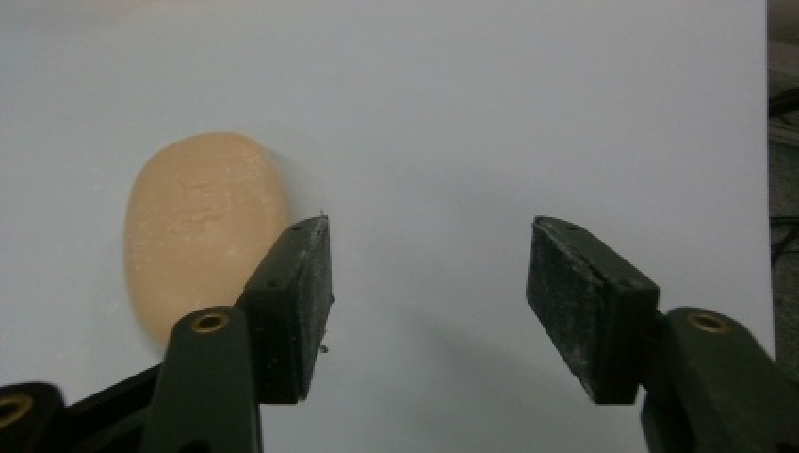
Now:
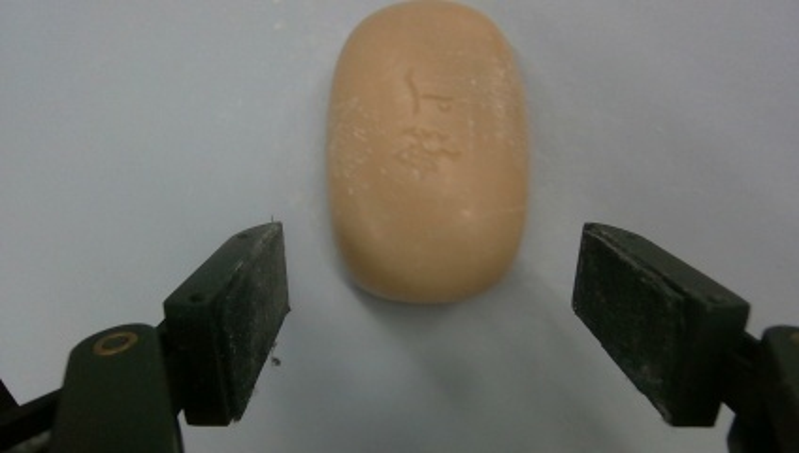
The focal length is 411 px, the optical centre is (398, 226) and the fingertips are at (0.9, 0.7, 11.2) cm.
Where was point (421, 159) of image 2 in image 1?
[191, 227]
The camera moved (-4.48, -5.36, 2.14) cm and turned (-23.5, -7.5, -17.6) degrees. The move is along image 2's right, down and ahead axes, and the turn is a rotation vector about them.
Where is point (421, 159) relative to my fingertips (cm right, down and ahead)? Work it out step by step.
Same point in image 1: (191, 227)
Lens distortion: small
Without the rotation = (191, 227) rotated by (23.5, 7.5, 17.6) degrees = (271, -5)
Disparity in y = -5 - 159 = -164 px
Pixels from centre = -5 - 226 = -231 px
Depth = (focal length · move down - pixels from centre · move ahead) / disparity = (411 · (-5.36) - (-231) · 2.14) / (-164) = (-2202.96 - (-494.34)) / (-164) = -1708.62 / (-164) = 10.4 cm
Right of the camera = (x - centre x) · depth / focal length = (421 - 398) · 10.4 / 411 = 0.6 cm
Down from the camera = (y - centre y) · depth / focal length = (159 - 226) · 10.4 / 411 = -1.7 cm
From the fingertips = (right, down, depth) - fingertips = (0.6, -1.7, 10.4) - (0.9, 0.7, 11.2) = (-0.3, -2.4, -0.8) cm
Between the fingers? no
